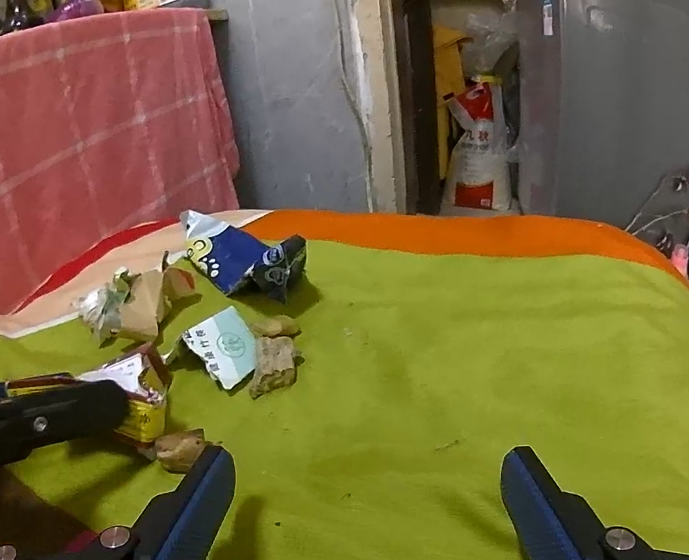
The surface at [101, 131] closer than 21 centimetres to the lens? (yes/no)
no
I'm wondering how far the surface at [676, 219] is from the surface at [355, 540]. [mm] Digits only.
1092
